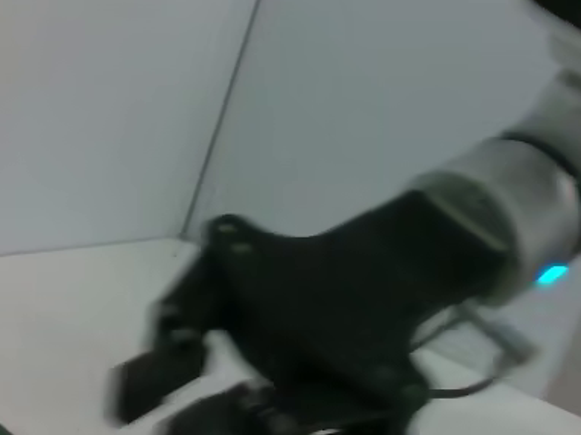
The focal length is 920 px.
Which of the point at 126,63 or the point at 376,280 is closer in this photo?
the point at 376,280

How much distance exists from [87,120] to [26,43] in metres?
0.110

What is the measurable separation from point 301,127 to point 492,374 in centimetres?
29.9

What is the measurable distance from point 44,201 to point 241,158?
0.264 m

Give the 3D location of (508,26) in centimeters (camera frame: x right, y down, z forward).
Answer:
(19.3, -16.9, 84.0)

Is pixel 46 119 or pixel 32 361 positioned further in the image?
pixel 46 119

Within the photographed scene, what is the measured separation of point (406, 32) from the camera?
87.3cm

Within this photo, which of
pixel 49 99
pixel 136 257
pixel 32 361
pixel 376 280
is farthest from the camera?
pixel 136 257

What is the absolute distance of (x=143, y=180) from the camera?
0.855 metres

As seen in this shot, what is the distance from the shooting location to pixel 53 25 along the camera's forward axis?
0.655m

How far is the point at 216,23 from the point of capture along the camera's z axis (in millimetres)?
867

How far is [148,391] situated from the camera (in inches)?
12.05

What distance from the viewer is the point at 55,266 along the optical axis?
0.727 m

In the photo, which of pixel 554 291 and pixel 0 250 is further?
pixel 554 291

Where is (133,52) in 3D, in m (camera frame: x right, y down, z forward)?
(-0.128, -0.134, 0.759)

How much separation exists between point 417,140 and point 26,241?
371 millimetres

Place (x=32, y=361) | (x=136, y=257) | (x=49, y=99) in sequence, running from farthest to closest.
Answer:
(x=136, y=257)
(x=49, y=99)
(x=32, y=361)

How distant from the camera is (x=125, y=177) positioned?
0.821m

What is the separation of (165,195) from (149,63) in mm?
161

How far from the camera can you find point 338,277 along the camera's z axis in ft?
1.041

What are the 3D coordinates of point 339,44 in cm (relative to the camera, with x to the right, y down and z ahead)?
(4.7, -16.5, 89.7)

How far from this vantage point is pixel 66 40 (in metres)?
0.674

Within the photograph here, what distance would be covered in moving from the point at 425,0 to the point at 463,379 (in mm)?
346
